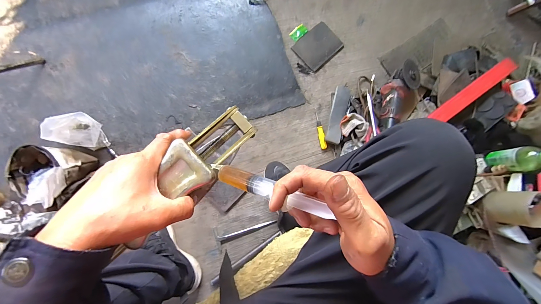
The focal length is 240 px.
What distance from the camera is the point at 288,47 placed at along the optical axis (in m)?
0.757

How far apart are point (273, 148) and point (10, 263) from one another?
590mm

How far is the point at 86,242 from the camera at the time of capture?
8.05 inches

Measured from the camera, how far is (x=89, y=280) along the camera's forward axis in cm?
21.7

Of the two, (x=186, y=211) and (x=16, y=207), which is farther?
(x=16, y=207)

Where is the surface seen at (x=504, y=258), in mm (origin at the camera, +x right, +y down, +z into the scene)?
(598, 272, 614)

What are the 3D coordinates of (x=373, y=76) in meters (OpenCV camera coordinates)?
(0.333, -0.242, 0.776)

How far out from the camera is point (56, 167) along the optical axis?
51.8 centimetres

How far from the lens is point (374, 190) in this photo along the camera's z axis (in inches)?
12.33

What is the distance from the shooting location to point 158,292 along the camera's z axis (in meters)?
0.468

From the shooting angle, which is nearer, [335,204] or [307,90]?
[335,204]

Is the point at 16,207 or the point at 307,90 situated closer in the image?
the point at 16,207

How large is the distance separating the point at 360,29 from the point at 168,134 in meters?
0.766

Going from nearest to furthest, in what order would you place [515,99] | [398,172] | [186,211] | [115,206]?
[115,206], [186,211], [398,172], [515,99]

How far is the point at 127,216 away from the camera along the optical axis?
0.224m

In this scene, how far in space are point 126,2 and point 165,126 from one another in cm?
36.2

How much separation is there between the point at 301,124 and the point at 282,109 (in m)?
0.077

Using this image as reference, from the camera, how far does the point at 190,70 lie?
69.1 cm

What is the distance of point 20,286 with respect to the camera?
18.1 centimetres

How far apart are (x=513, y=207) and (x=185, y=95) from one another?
2.775 ft

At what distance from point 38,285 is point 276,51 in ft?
2.373

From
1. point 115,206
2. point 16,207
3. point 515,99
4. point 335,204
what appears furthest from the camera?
point 515,99

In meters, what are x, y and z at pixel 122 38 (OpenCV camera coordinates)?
(-0.401, -0.306, 0.651)
